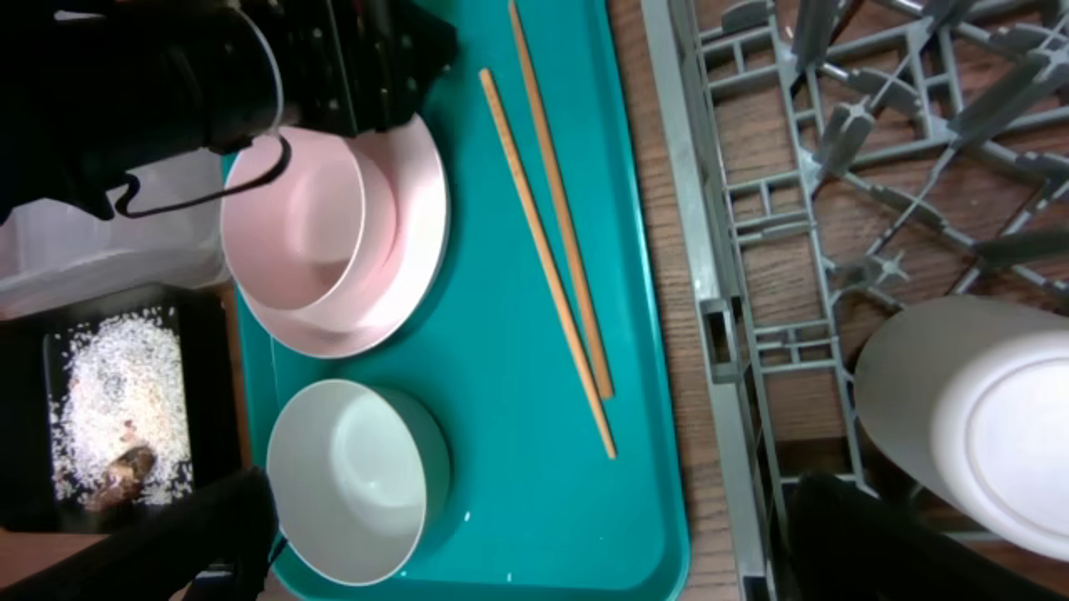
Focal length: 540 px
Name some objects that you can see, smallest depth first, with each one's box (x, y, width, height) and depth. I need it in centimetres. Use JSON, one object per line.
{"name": "white cup", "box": [855, 295, 214, 266], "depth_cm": 13.6}
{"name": "gray dish rack", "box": [643, 0, 426, 599], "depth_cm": 22.9}
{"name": "teal tray", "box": [239, 0, 451, 601], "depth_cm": 31.9}
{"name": "wooden chopstick", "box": [479, 68, 137, 391], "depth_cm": 32.3}
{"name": "pink plate", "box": [244, 117, 205, 242], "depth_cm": 33.3}
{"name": "white cup", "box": [266, 379, 185, 207], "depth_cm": 36.7}
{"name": "pink bowl", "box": [220, 127, 176, 195], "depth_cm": 37.0}
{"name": "clear plastic container", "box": [0, 150, 229, 169], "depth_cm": 50.8}
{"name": "black container", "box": [0, 285, 241, 248], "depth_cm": 51.3}

